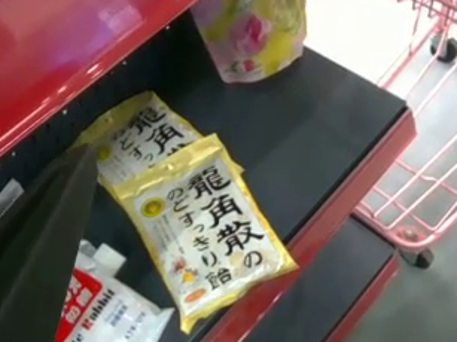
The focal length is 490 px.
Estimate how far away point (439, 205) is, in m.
1.040
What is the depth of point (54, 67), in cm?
15.1
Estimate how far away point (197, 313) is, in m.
0.487
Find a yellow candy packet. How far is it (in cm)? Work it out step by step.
Location: (213, 243)
Edges: (152, 259), (252, 199)
Apparent span = sqrt((252 - 152)**2 + (259 - 199)**2) = 117 px
Real span ~ 12.4 cm
Distance from the camera = focal length * real span / apparent span = 490 * 12.4 / 117 = 51.9 cm
